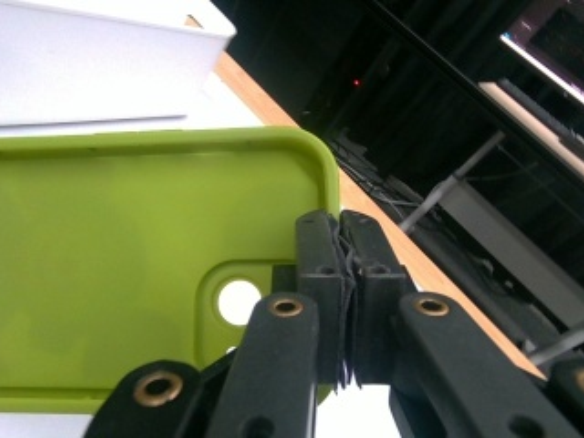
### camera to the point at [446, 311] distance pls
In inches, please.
about 2.7 in

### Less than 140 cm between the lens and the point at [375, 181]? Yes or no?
no

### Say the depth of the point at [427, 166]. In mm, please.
about 2045 mm

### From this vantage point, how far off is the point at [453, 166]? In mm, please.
about 1960 mm

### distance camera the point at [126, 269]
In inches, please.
about 3.9 in

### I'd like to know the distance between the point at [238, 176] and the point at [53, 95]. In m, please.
about 0.235 m

